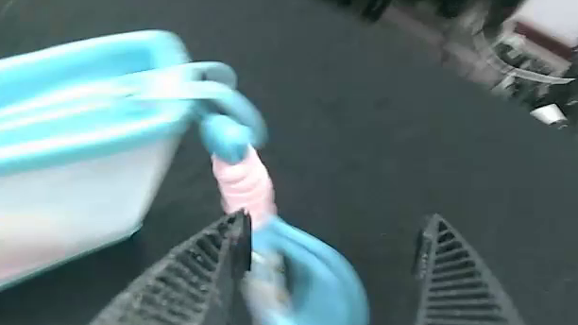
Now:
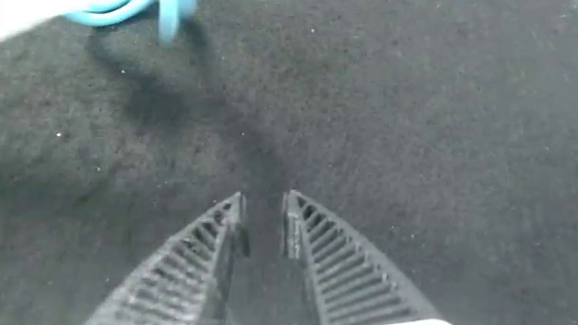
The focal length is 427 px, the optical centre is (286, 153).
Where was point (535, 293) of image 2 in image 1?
out of view
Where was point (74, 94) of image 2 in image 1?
[211, 199]
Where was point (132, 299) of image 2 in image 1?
on the gripper
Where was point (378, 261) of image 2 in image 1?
on the gripper
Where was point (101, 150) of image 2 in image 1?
hidden
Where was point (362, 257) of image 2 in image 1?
on the gripper
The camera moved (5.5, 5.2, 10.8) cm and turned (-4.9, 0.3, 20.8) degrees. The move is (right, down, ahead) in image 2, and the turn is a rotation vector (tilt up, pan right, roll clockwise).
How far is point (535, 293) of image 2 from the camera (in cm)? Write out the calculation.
Match in image 1: out of view, so can't triangulate
Estimated depth ≈ 16.7 cm
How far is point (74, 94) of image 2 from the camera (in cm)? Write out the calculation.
Match in image 1: (211, 199)
Lens distortion: small
Without the rotation = (211, 199) rotated by (4.9, -0.3, -20.8) degrees = (224, 187)
Disparity in x = 224 - 74 = 150 px
Pixels from centre = 224 - 286 = -62 px
Depth = (focal length * move right - pixels from centre * move ahead) / disparity = (427 * 5.5 - (-62) * 10.8) / 150 = (2348.5 - (-669.6)) / 150 = 3018.1 / 150 = 20.1 cm
